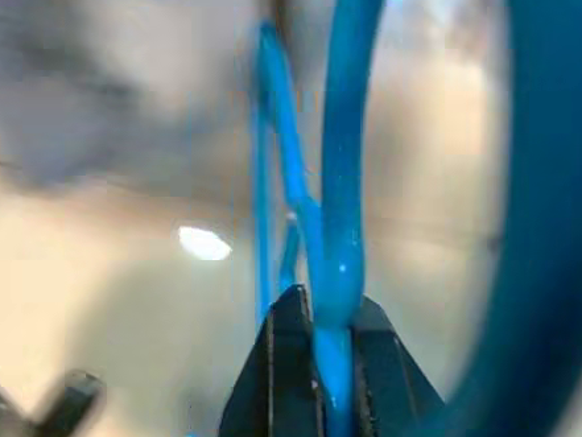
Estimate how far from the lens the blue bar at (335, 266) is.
3.1 inches
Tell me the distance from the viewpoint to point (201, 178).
34.3 inches
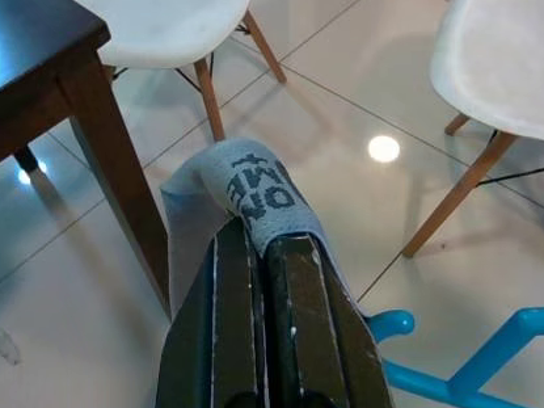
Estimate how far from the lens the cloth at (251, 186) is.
3.9 inches
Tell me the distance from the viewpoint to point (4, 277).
42.0 inches
